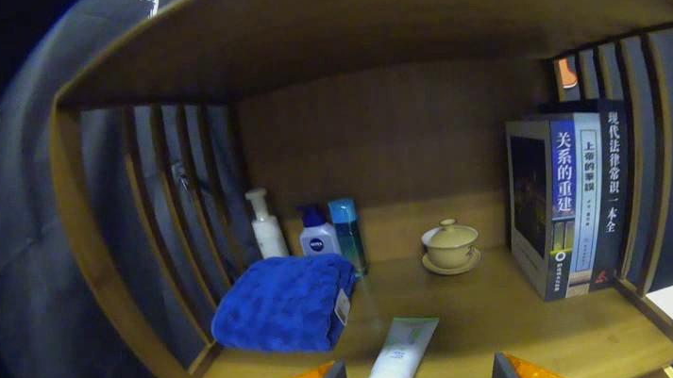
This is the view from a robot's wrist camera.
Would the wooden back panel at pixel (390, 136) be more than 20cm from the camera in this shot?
yes

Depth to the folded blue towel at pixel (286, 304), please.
36.2cm

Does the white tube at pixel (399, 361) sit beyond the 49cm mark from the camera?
no

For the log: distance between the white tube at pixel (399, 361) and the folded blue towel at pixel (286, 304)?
17.3cm

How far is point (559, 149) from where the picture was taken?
26.4cm

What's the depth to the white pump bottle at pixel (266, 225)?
53.4cm

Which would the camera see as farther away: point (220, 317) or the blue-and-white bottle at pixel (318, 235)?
the blue-and-white bottle at pixel (318, 235)

